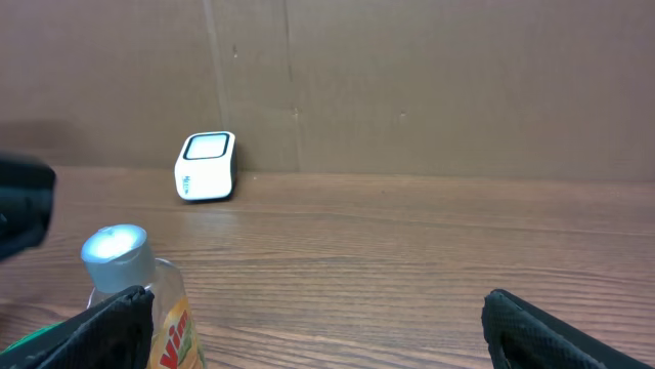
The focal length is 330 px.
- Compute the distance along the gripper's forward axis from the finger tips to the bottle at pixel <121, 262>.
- 6.4 centimetres
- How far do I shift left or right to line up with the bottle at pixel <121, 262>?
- left by 10.4 centimetres
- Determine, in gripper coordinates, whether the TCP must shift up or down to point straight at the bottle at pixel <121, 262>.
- down
